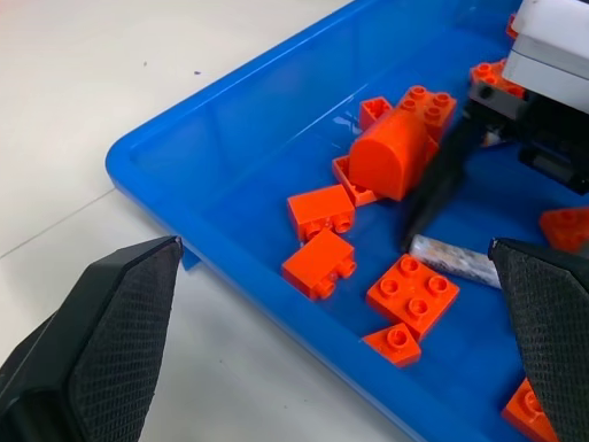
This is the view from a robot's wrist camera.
> Distance of pixel <550, 115> from the lens? Use centimeters.
Around 18.2 cm.
> What is the distance between the camera and pixel <543, 225>? Use centimeters.
Around 22.5 cm.
> Report the depth value at pixel <273, 54>. Use centimeters.
Around 24.2 cm.
> camera distance: pixel <310, 409> less than pixel <470, 247>?
Yep.
